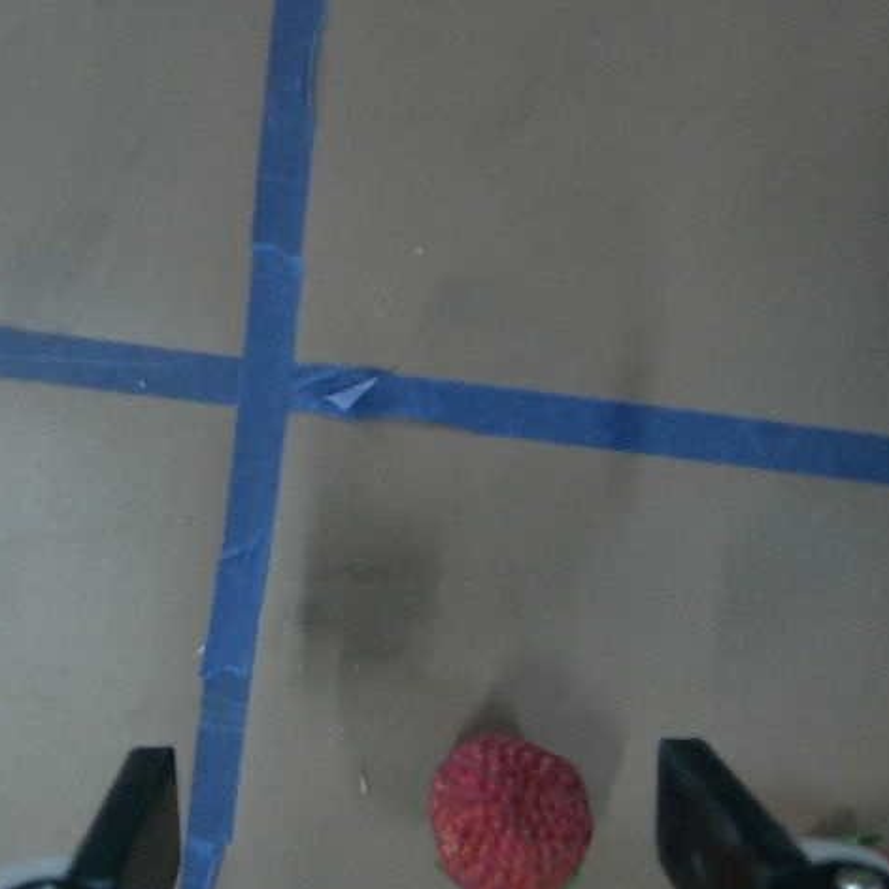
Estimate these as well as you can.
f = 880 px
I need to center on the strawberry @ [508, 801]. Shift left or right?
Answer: Right!
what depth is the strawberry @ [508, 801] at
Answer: Approximately 16.3 cm.
